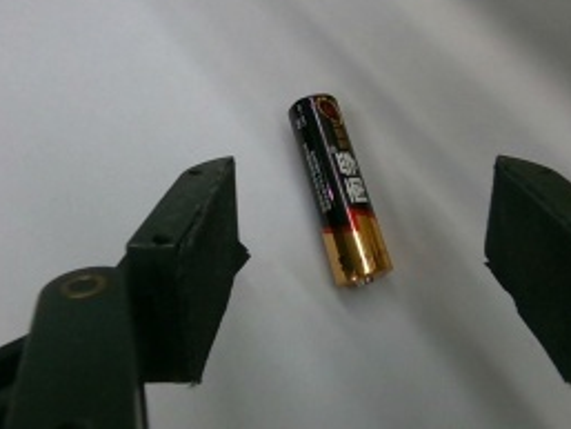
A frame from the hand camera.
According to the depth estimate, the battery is 11.3 cm from the camera.
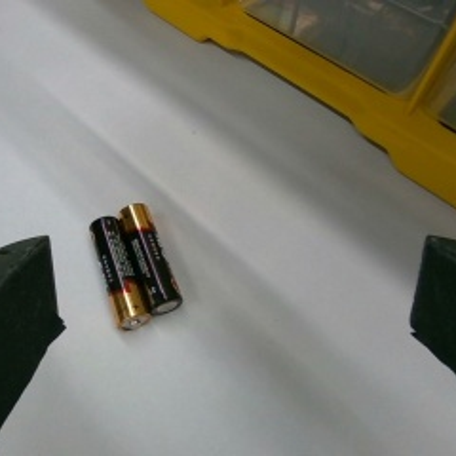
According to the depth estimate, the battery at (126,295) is 16.2 cm from the camera.
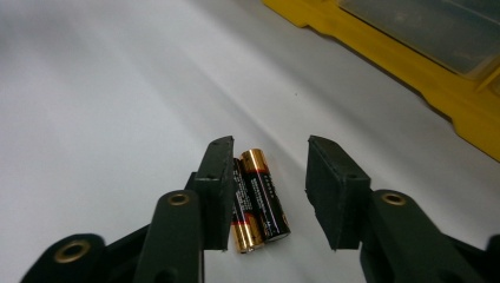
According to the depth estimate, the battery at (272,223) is 12.4 cm from the camera.
